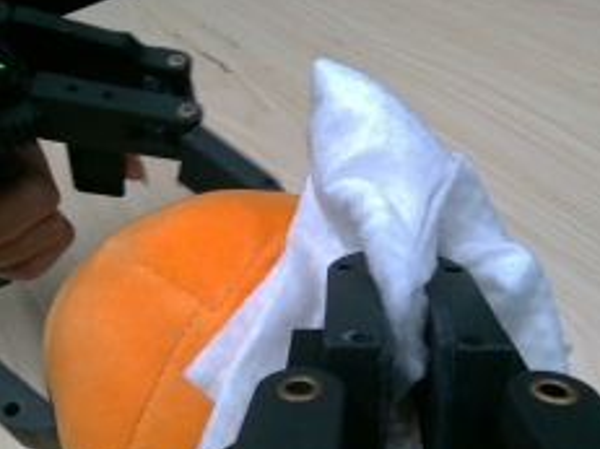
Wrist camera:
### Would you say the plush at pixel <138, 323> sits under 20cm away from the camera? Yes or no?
yes

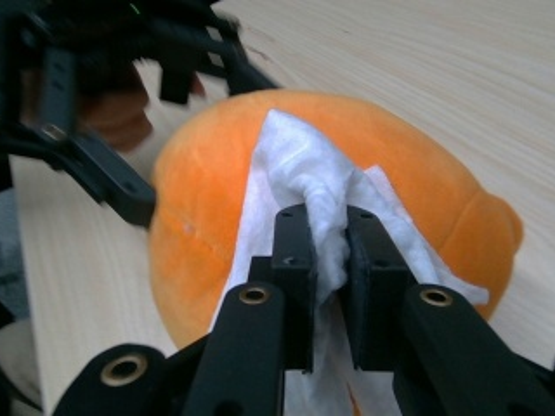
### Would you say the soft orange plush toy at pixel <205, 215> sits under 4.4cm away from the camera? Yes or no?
no

